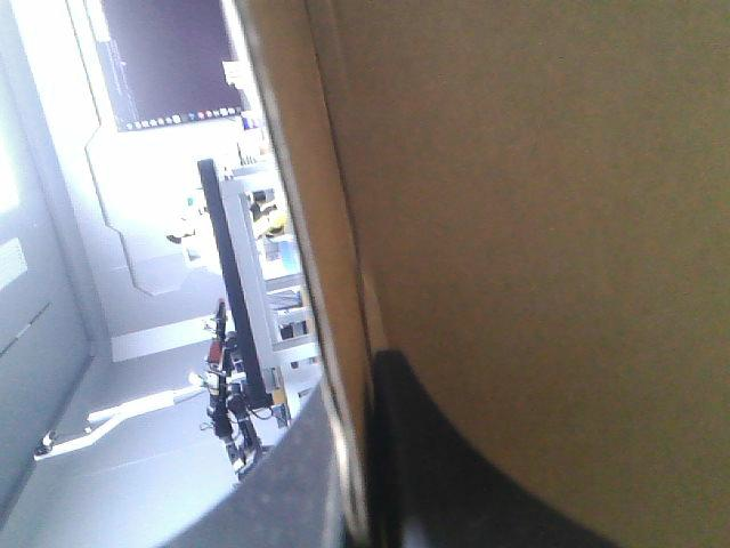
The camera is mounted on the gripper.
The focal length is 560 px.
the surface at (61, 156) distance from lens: 4.20 m
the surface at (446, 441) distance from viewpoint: 0.08 m
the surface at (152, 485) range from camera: 3.66 m
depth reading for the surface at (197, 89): 3.71 m
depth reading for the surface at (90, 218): 4.37 m
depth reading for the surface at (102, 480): 3.70 m
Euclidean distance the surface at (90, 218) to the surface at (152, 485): 2.03 m
